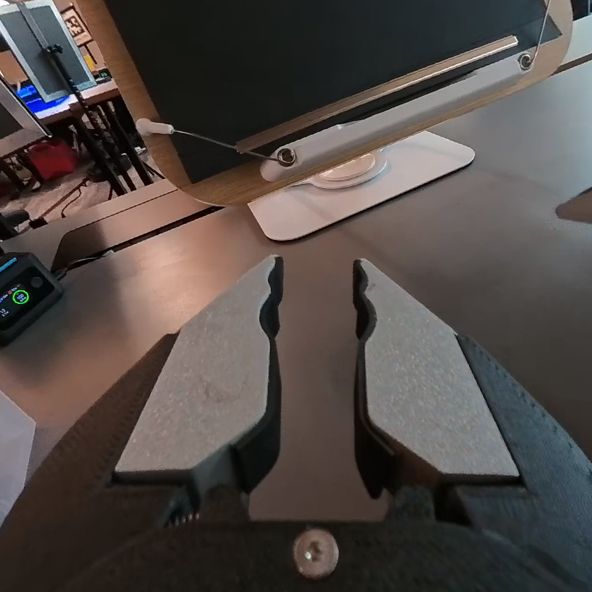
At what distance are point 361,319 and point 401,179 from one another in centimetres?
29.3

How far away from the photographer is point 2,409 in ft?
0.764

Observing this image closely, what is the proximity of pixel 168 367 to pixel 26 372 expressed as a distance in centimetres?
29.0

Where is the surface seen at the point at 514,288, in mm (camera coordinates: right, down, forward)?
(139, -4, 225)

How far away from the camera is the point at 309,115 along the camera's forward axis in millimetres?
243

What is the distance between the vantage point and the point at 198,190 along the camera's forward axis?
250 mm

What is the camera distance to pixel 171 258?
1.244 ft

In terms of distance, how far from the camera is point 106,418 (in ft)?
0.246

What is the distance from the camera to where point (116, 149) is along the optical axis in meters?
1.942

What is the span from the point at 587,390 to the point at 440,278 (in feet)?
0.354

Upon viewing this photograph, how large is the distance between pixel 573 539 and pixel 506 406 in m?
0.024

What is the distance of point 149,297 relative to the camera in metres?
0.337

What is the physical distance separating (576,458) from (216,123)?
0.243m

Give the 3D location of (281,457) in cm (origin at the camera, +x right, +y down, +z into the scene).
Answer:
(-0.6, 8.3, 19.0)

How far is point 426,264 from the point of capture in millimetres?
265

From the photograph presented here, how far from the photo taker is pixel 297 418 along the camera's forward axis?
0.671 feet

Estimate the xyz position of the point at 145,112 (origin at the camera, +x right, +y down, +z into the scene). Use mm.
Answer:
(-92, -114, 236)

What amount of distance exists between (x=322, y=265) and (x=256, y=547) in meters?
0.257
